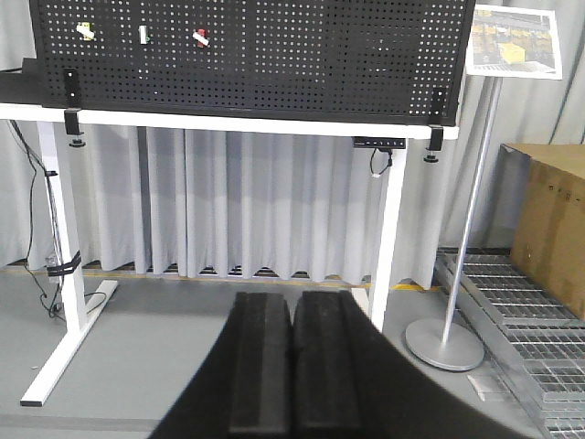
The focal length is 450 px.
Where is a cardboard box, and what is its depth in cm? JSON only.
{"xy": [549, 241], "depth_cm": 168.4}
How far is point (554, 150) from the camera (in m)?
1.903
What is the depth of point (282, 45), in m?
1.047
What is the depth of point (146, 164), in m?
1.848
